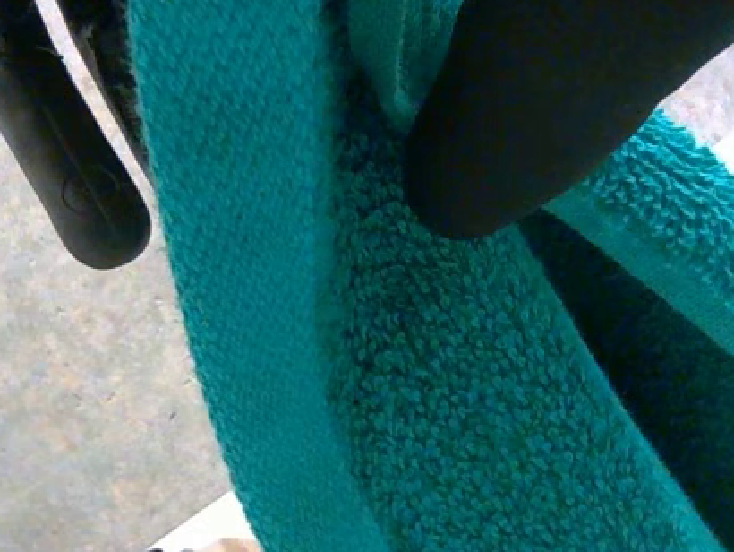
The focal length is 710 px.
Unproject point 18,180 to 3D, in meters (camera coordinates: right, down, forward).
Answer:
(-0.337, -0.093, 0.647)

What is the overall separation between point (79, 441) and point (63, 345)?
98mm

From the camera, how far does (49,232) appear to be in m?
0.660

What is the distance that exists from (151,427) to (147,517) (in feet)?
0.300

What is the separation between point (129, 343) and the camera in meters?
0.691

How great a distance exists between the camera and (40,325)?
0.660 metres

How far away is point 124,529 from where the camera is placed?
69.5 cm

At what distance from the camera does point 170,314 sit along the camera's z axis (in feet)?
2.317

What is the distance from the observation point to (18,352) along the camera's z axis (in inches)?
25.72

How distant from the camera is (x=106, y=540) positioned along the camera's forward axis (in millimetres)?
689

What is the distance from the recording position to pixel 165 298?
0.704 m

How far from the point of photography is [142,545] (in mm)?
702

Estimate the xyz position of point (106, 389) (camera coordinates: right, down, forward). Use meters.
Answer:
(-0.261, 0.114, 0.685)

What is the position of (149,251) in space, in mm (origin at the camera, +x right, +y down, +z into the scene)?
(-221, -24, 696)
